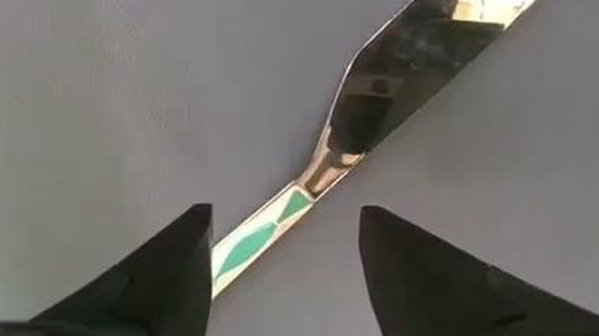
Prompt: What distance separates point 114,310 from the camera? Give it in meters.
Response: 0.059

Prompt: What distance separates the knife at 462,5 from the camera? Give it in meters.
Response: 0.092

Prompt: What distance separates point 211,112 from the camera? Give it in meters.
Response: 0.102

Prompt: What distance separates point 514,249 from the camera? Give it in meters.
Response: 0.128

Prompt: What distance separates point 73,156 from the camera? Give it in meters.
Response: 0.107

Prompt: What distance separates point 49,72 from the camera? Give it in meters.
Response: 0.095

